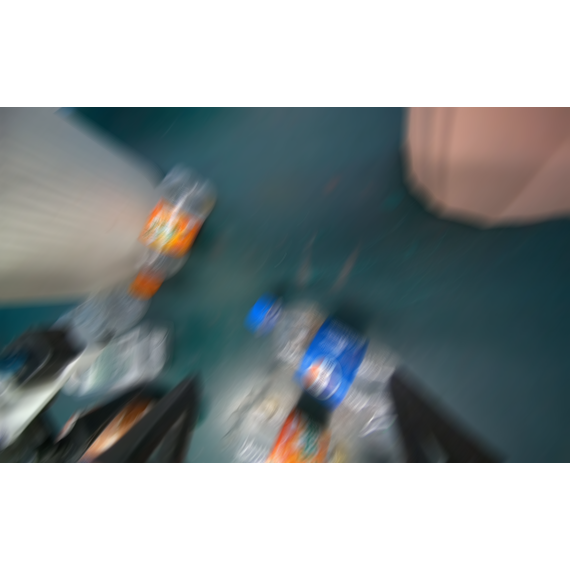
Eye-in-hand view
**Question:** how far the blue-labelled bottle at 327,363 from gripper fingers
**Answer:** About 8.1 centimeters.

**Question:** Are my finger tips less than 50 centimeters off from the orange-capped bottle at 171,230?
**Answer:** Yep.

